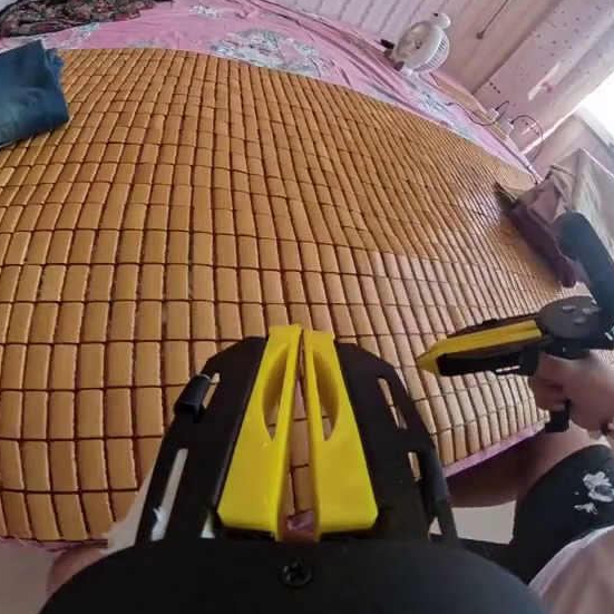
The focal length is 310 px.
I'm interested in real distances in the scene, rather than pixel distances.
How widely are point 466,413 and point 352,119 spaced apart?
60.4 cm

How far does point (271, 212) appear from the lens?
379 millimetres

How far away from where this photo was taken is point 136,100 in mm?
397

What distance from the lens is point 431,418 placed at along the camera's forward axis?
32.1cm

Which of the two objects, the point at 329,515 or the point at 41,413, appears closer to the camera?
the point at 329,515

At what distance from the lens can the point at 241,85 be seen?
0.529 metres

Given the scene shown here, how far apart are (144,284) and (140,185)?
13.9cm

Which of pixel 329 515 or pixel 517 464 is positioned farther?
pixel 517 464

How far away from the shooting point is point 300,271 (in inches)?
13.73

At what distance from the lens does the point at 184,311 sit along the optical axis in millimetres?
272

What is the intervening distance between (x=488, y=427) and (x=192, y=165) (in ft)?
1.677

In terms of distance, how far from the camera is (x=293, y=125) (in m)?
0.507

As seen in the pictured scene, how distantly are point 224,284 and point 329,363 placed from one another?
22.1 cm

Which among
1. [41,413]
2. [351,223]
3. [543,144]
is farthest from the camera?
[543,144]

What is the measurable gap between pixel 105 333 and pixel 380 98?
0.884 meters

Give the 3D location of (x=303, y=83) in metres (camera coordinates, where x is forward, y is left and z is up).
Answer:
(0.631, 0.008, 0.525)

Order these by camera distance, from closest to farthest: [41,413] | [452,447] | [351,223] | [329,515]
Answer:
1. [329,515]
2. [41,413]
3. [452,447]
4. [351,223]

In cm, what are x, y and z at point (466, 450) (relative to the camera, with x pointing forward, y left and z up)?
(31.8, -18.9, -16.8)

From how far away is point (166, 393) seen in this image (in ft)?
0.763

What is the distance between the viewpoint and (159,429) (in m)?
0.217

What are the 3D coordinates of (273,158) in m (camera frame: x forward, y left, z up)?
(0.435, 0.049, 0.219)

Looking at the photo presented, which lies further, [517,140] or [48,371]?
[517,140]
